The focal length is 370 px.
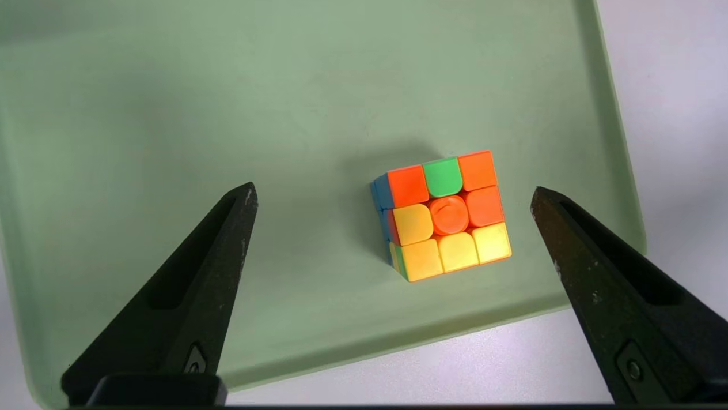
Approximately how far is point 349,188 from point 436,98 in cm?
8.2

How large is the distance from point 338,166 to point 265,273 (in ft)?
0.261

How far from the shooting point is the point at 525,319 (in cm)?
24.0

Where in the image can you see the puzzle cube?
[448,215]

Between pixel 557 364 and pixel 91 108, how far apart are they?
13.23 inches

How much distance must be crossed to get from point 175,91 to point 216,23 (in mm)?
50

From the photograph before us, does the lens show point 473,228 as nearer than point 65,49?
Yes

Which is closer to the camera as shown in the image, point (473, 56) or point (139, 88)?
point (139, 88)

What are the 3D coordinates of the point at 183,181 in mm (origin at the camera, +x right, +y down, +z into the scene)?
(-109, -14, 224)

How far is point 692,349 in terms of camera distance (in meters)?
0.064

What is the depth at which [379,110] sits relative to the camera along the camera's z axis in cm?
23.8

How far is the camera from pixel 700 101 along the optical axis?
0.862 ft

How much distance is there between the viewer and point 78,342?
21.6 cm

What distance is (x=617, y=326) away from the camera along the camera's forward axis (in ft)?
0.264

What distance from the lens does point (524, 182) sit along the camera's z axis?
0.246m

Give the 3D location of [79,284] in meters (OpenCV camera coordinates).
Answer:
(-0.168, 0.047, 0.217)

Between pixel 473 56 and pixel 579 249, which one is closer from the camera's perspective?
pixel 579 249

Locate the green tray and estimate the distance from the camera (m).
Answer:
(296,101), 0.233 m

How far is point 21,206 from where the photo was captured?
21.5 centimetres
